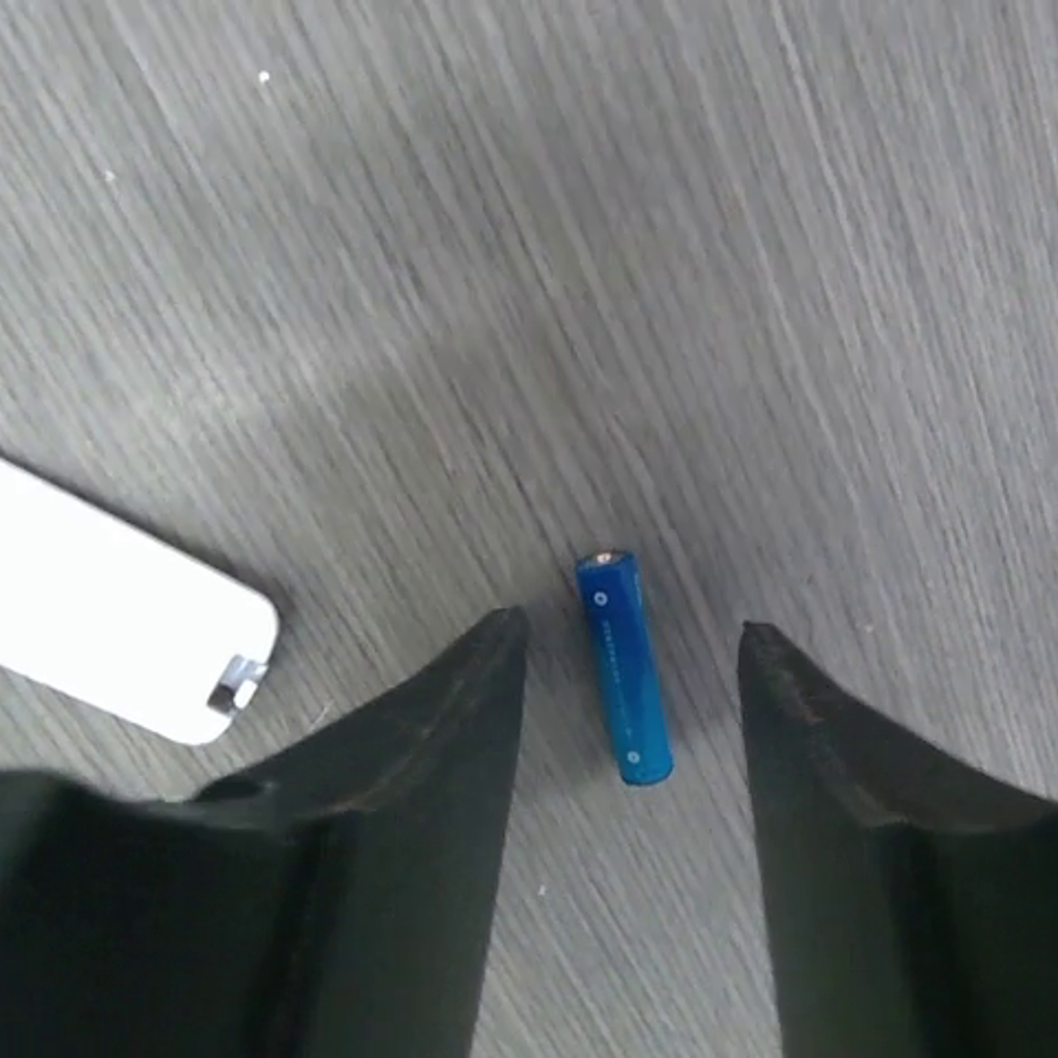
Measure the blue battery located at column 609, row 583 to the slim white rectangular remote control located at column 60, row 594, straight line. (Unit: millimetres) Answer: ~83 millimetres
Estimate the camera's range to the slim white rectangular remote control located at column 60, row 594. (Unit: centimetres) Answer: ~12.7 centimetres
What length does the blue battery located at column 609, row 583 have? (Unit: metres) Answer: ~0.044 metres
